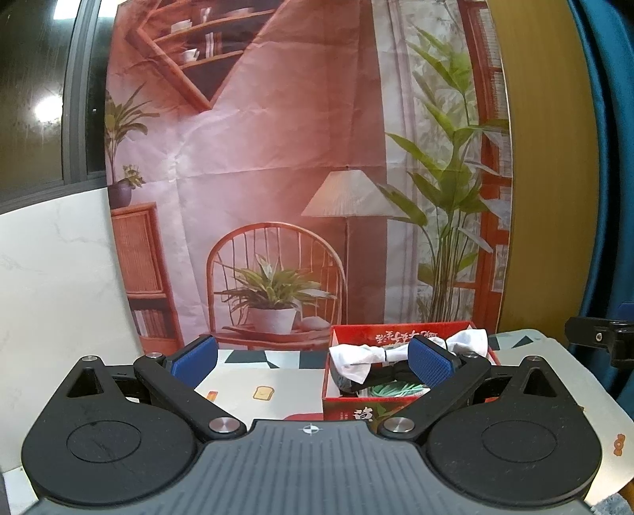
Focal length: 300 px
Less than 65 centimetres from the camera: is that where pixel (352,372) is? Yep.
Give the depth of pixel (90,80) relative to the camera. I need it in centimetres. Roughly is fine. 79 centimetres.
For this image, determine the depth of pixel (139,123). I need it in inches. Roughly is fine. 27 inches.
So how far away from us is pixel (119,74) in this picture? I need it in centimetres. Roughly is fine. 63 centimetres.
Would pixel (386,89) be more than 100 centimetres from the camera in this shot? Nope.
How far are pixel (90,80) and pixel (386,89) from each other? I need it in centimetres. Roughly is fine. 119 centimetres.
